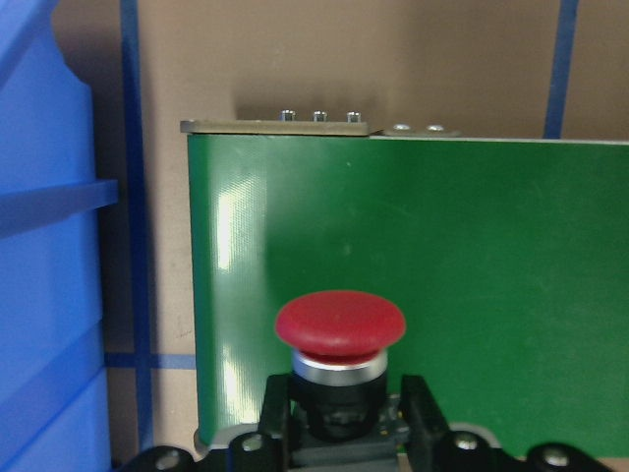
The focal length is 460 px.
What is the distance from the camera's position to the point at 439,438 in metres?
0.117

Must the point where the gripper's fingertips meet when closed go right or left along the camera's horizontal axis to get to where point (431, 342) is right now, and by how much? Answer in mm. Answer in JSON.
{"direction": "right", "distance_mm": 41}

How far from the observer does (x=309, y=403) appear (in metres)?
0.127

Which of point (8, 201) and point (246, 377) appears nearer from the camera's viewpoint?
point (8, 201)

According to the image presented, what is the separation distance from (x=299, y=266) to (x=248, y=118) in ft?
0.338

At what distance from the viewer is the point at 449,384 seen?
21.6cm

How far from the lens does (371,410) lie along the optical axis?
0.133 metres

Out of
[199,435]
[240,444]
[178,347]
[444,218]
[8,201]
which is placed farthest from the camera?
[178,347]

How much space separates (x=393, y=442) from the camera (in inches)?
4.57

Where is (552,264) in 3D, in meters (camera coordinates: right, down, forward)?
(0.106, 0.012, 0.205)

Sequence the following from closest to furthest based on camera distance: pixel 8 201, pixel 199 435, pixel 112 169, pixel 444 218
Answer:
1. pixel 8 201
2. pixel 444 218
3. pixel 199 435
4. pixel 112 169

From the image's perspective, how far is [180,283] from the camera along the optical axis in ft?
0.921

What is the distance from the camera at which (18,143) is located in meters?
0.183

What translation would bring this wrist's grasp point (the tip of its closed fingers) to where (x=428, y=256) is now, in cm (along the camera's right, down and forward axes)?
(3.8, -4.9, 4.4)

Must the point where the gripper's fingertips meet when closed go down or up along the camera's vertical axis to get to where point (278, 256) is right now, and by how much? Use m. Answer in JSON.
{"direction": "up", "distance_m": 0.049}

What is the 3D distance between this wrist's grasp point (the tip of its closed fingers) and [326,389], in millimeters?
40

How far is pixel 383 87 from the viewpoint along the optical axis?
257 mm

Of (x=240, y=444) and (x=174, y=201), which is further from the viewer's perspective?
(x=174, y=201)

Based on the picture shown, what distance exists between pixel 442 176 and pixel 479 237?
0.032 meters

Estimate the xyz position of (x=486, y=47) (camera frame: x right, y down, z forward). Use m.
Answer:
(0.093, -0.105, 0.252)

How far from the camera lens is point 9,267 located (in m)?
0.187

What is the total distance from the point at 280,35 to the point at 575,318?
0.207 metres

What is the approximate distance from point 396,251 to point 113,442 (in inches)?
9.36

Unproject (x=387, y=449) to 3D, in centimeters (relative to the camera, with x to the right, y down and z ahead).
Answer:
(1.8, 5.3, 11.5)

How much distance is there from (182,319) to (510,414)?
0.192 meters

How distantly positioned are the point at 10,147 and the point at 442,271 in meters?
0.186

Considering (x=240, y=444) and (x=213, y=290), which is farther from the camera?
(x=213, y=290)
